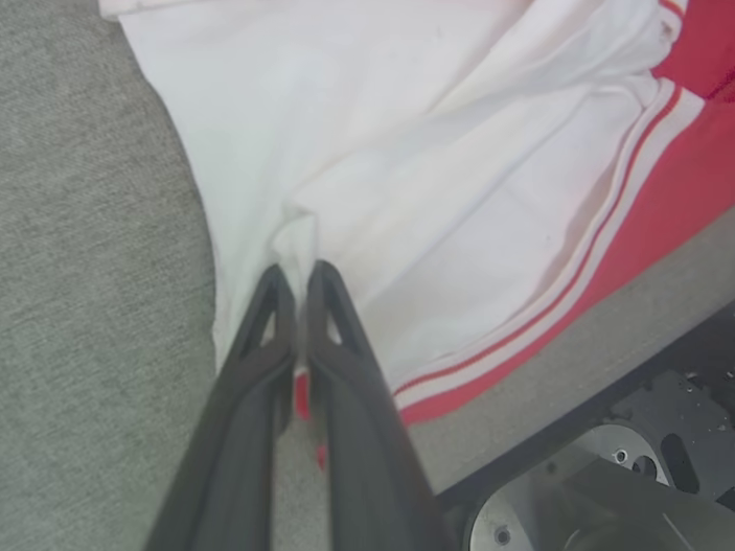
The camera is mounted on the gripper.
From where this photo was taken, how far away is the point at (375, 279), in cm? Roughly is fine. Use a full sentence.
The depth of the point at (375, 279) is 14 cm.
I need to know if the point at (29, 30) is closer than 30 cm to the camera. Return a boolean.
true
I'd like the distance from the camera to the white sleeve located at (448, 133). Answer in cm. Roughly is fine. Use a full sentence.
The range from the camera to the white sleeve located at (448, 133) is 14 cm.
